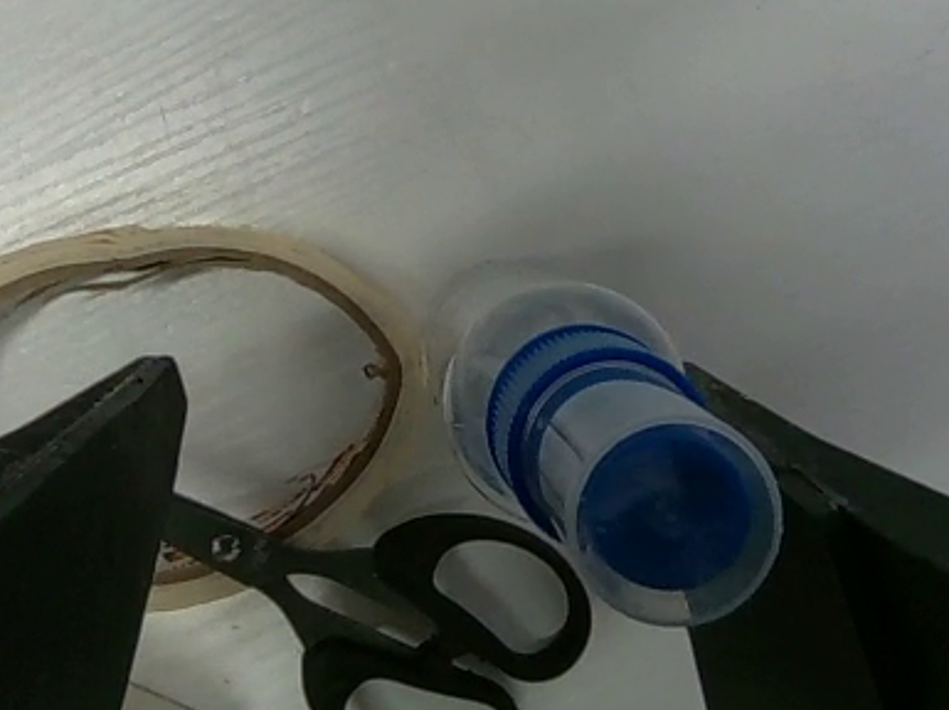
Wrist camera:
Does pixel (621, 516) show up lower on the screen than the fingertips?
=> yes
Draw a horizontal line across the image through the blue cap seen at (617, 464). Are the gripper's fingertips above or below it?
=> above
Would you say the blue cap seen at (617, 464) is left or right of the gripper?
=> right
